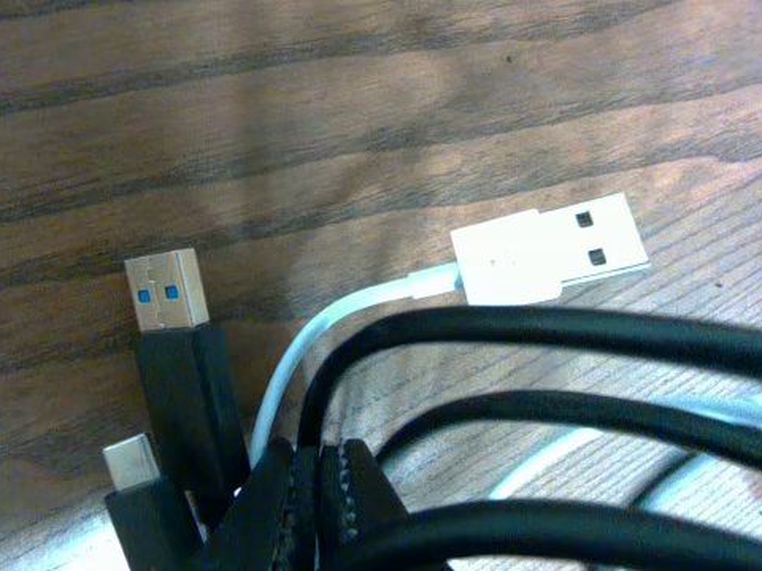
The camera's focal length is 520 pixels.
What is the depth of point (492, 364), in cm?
11.9
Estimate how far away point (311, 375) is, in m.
0.103
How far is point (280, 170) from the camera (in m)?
0.093
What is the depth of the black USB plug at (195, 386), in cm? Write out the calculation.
Real span ≈ 1.4 cm
Endpoints: (146, 396), (231, 380)
Span in the image = √((231 - 146)² + (396 - 380)²) = 86 px
Depth = focal length × real span / span in the image = 520 × 1.4 / 86 = 8.5 cm
